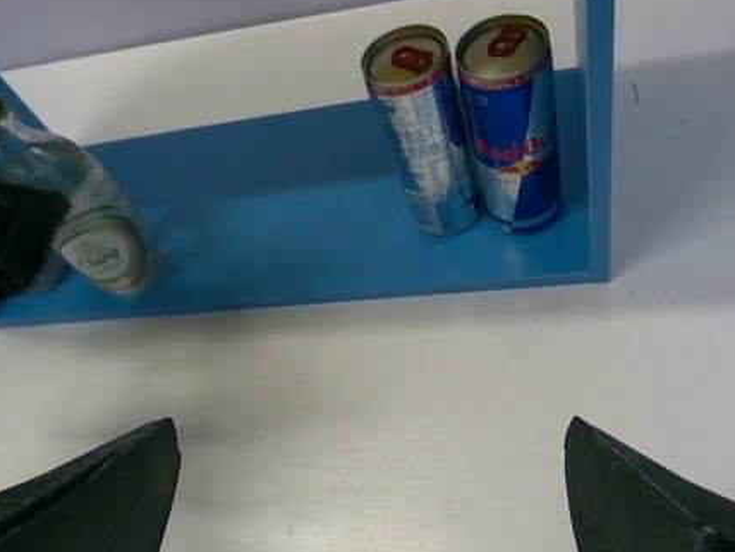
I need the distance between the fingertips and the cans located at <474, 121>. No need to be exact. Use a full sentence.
The gap between the jaw tips and the cans located at <474, 121> is about 0.29 m.
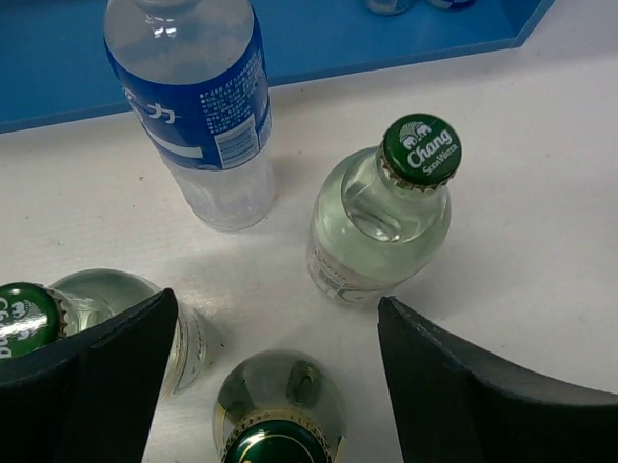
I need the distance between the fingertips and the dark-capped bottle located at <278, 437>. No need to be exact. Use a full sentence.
The gap between the jaw tips and the dark-capped bottle located at <278, 437> is about 0.06 m.
